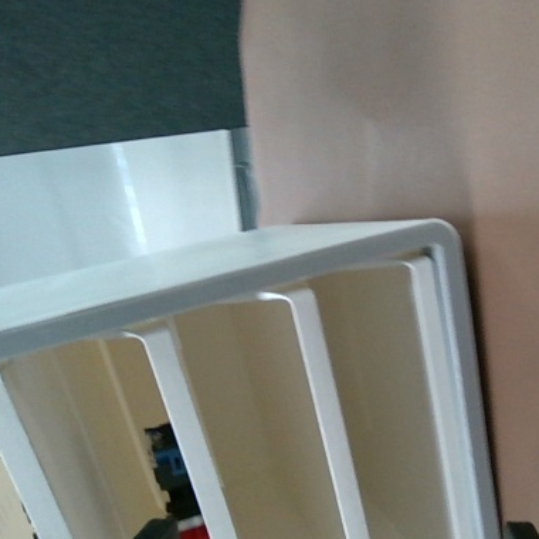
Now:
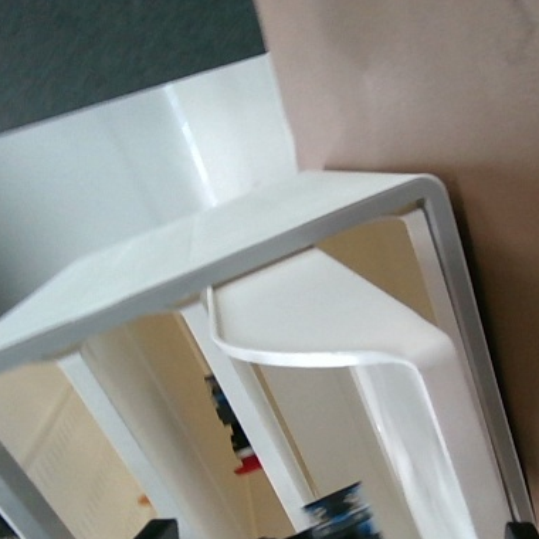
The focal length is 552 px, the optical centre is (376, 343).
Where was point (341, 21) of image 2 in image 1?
[347, 68]
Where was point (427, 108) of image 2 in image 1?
[445, 153]
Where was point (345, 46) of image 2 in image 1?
[347, 93]
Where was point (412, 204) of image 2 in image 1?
[415, 251]
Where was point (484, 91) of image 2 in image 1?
[527, 131]
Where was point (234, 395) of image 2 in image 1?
[191, 448]
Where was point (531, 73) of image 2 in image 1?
out of view
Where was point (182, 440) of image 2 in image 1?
[104, 505]
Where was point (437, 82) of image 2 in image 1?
[464, 125]
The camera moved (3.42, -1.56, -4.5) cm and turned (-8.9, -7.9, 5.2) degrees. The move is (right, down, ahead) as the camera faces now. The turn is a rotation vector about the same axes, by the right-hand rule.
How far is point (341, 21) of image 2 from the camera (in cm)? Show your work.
In image 1: (347, 68)
Lens distortion: small
Without the rotation = (347, 68) rotated by (8.9, 7.9, -5.2) degrees = (393, -48)
Disparity in y = -48 - 21 = -69 px
Pixels from centre = -48 - 343 = -391 px
Depth = (focal length × move down - pixels from centre × move ahead) / disparity = (552 × (-1.56) - (-391) × (-4.5)) / (-69) = (-861.12 - 1759.5) / (-69) = -2620.62 / (-69) = 38.0 cm
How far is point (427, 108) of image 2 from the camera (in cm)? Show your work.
In image 1: (445, 153)
Lens distortion: small
Without the rotation = (445, 153) rotated by (8.9, 7.9, -5.2) degrees = (508, 34)
Disparity in x = 508 - 427 = 81 px
Pixels from centre = 508 - 376 = 132 px
Depth = (focal length × move right - pixels from centre × move ahead) / disparity = (552 × 3.42 - 132 × (-4.5)) / 81 = (1887.84 - (-594)) / 81 = 2481.84 / 81 = 30.6 cm
